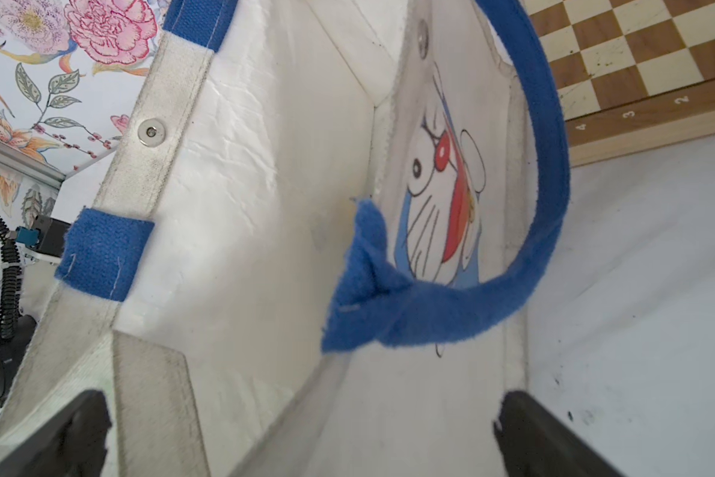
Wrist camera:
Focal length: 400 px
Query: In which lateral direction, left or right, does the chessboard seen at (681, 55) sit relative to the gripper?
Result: right
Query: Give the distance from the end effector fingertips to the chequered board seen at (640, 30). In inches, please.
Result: 12.9 in
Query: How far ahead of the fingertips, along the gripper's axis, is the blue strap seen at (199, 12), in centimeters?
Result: 20.1 cm
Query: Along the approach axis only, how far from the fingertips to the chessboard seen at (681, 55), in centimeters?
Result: 20.0 cm
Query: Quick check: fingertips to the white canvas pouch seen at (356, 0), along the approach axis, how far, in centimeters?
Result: 23.0 cm
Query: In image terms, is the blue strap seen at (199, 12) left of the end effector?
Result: yes
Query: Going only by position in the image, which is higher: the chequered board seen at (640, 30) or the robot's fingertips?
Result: the chequered board seen at (640, 30)
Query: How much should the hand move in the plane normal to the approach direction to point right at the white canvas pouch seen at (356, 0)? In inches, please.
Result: right by 1.4 in and up by 2.8 in
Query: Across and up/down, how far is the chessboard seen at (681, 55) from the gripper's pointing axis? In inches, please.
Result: right by 9.3 in and up by 1.7 in
